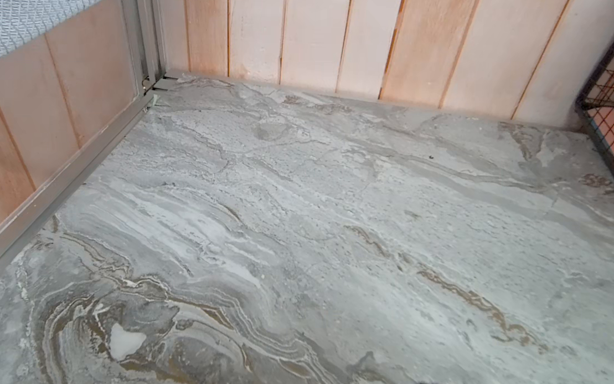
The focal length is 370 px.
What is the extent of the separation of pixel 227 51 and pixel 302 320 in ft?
1.129

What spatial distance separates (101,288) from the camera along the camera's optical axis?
0.713 ft

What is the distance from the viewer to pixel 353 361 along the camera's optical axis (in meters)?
0.209

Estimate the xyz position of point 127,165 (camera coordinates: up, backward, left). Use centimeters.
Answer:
(2.2, -30.8, 16.0)

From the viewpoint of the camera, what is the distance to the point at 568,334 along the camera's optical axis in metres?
0.241

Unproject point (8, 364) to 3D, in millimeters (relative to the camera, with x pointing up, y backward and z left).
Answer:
(-88, -177, 162)

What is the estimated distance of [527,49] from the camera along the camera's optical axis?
40.5 cm

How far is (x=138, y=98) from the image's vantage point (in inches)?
16.15

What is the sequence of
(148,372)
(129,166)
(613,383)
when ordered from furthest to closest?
(129,166)
(613,383)
(148,372)

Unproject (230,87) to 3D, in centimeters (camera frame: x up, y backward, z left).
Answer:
(11.4, -42.4, 9.1)

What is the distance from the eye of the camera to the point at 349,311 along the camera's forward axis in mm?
230

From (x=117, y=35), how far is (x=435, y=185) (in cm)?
36.9

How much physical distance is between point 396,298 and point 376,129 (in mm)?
183

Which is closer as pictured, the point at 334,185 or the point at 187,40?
the point at 334,185

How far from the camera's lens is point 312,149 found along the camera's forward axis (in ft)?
1.140

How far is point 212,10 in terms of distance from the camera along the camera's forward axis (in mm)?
430

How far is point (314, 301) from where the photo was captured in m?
0.232

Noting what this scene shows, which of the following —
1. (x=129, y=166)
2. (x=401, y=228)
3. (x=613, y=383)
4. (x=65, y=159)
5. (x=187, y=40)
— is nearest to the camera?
(x=613, y=383)

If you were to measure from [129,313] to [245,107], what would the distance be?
0.803ft

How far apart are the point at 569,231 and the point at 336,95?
0.252 metres

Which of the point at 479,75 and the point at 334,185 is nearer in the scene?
the point at 334,185

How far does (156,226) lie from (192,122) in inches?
5.52

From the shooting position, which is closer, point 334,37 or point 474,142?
point 474,142
